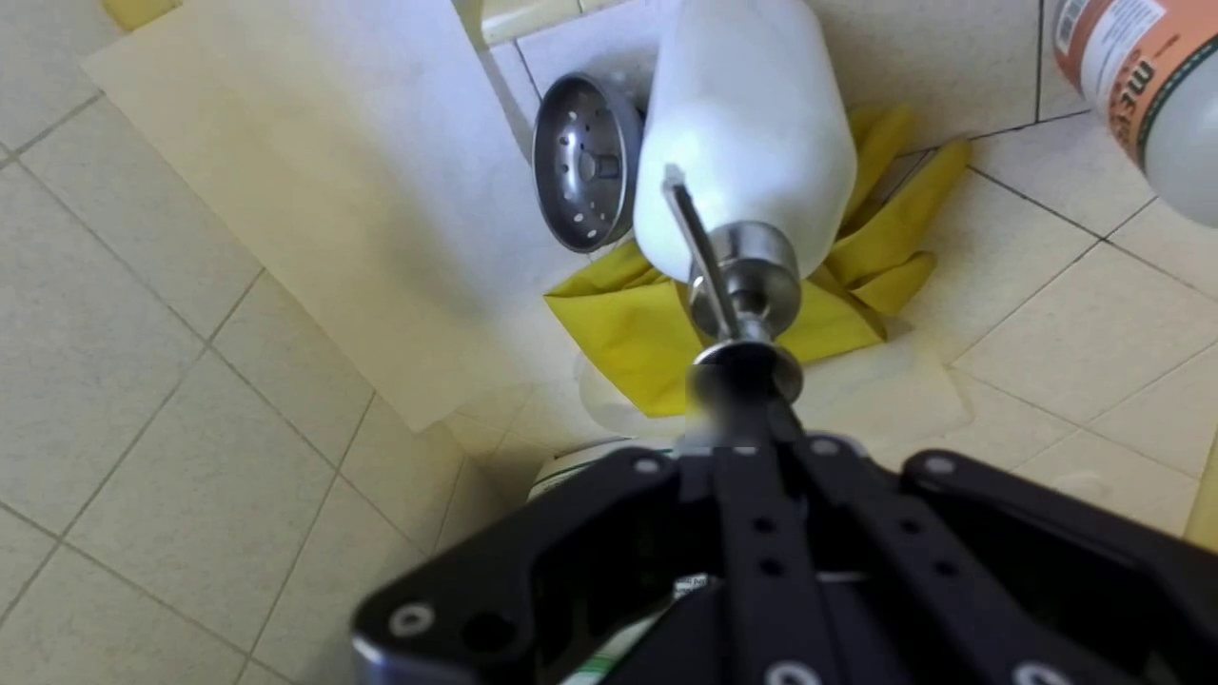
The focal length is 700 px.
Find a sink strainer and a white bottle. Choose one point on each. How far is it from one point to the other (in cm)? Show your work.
Sink strainer: at (590, 122), depth ≈ 33.7 cm
White bottle: at (746, 112), depth ≈ 21.7 cm
Gap across the image ≈ 6.3 cm
Depth gap = 33.7 - 21.7 = 12.0 cm
Straight-line distance = sqrt(gap across the image^2 + depth gap^2) = sqrt(6.3^2 + 12.0^2) = 13.6 cm
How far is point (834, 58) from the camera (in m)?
0.312
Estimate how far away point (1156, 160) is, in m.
0.216
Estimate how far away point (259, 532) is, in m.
0.359
